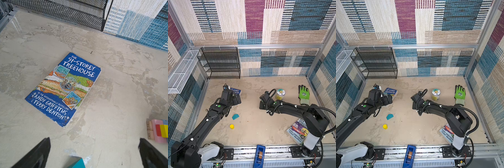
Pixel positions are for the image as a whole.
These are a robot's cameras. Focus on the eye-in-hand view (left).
The red block seen at x=158, y=130 closer than 10 centimetres to the fingertips? No
